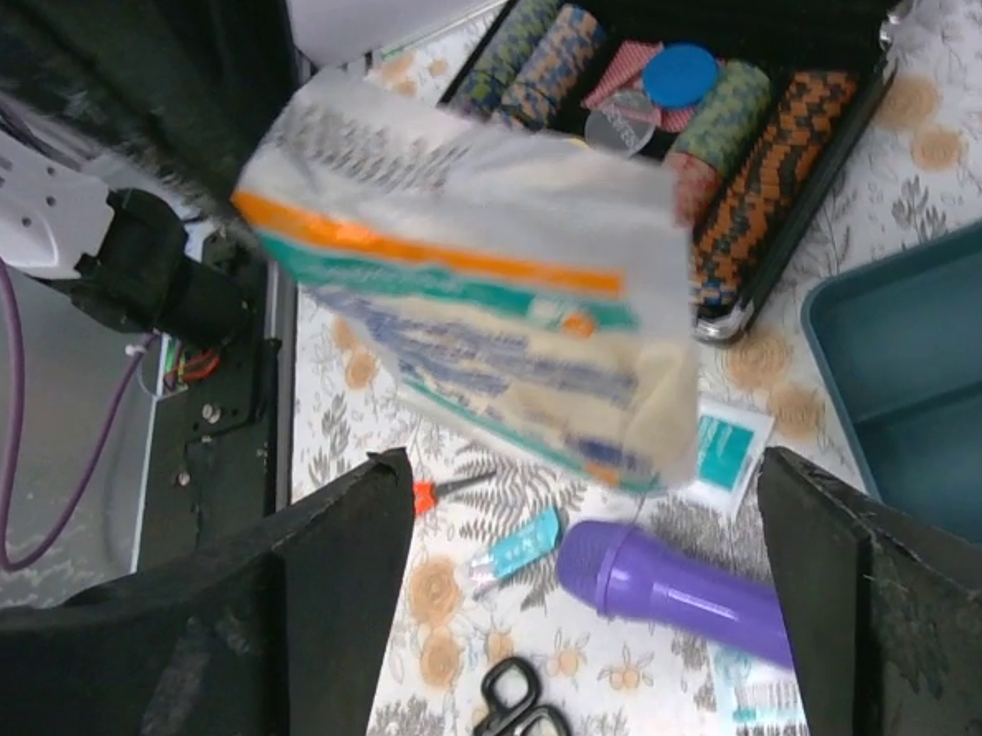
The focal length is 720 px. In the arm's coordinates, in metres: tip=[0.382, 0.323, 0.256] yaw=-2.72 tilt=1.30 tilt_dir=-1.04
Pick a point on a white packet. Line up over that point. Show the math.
White packet: pixel (487, 241)
Spot straight below the gripper: (771, 586)
Error right in the image ≈ 0.009 m (measured in the arm's xy plane; from this camera angle, the point appears left of the landing spot)
Error up in the image ≈ 0.017 m
Image right, in the arm's axes = (cos(yaw), sin(yaw)) = (cos(-2.72), sin(-2.72)) = (-0.912, -0.409)
Image up, in the arm's axes = (-sin(yaw), cos(yaw)) = (0.409, -0.912)
Move = error right * image right + error up * image up = 0.009 * (-0.912, -0.409) + 0.017 * (0.409, -0.912) = (-0.001, -0.019) m
New position = tip + move = (0.382, 0.323) + (-0.001, -0.019) = (0.381, 0.304) m
Distance to move = sqrt((-0.001)^2 + (-0.019)^2) = 0.019 m
Lined up before moving (within 0.02 m)? 0.019 < 0.02, so yes
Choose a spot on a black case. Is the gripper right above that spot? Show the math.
Black case: pixel (794, 20)
Spot straight below the gripper: (771, 586)
Error right in the image ≈ 0.055 m
Error up in the image ≈ 0.324 m
Image right, in the arm's axes = (cos(yaw), sin(yaw)) = (cos(-2.72), sin(-2.72)) = (-0.912, -0.409)
Image up, in the arm's axes = (-sin(yaw), cos(yaw)) = (0.409, -0.912)
Move = error right * image right + error up * image up = 0.055 * (-0.912, -0.409) + 0.324 * (0.409, -0.912) = (0.082, -0.318) m
New position = tip + move = (0.382, 0.323) + (0.082, -0.318) = (0.464, 0.005) m
Distance to move = sqrt(0.082^2 + (-0.318)^2) = 0.328 m
Lined up (within 0.02 m)? 0.328 >= 0.02, so no
